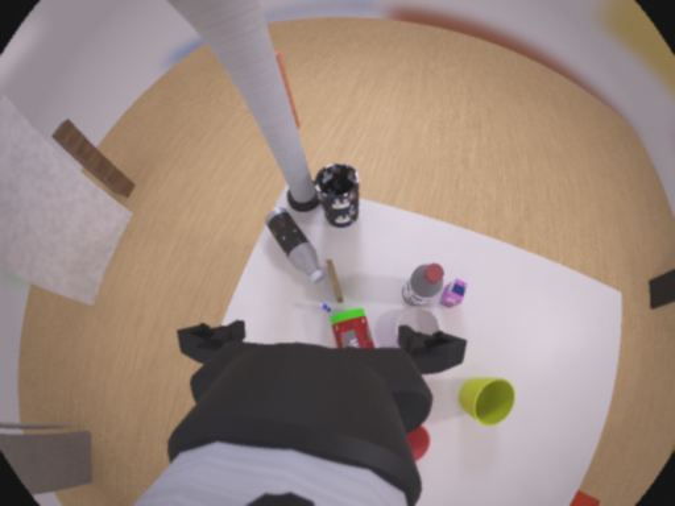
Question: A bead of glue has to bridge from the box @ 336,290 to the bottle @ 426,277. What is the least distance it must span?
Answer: About 122 millimetres

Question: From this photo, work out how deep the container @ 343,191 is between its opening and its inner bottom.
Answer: About 124 millimetres

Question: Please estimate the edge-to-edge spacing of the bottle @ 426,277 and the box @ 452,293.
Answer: About 28 millimetres

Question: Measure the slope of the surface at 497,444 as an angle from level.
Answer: About 0 degrees

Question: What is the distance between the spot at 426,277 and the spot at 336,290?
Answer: About 171 millimetres

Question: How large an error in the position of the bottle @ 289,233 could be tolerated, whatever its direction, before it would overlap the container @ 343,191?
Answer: About 63 millimetres

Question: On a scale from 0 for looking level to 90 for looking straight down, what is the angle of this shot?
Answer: About 68 degrees

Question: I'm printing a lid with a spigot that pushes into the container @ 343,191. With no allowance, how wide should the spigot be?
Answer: About 77 millimetres

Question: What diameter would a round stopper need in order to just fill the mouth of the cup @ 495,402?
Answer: About 85 millimetres

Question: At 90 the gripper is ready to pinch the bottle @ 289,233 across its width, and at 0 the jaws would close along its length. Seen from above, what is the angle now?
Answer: About 53 degrees

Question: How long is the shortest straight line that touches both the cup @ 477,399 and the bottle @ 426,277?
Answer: About 190 millimetres

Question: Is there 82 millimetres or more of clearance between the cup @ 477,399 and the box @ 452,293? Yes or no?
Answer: Yes

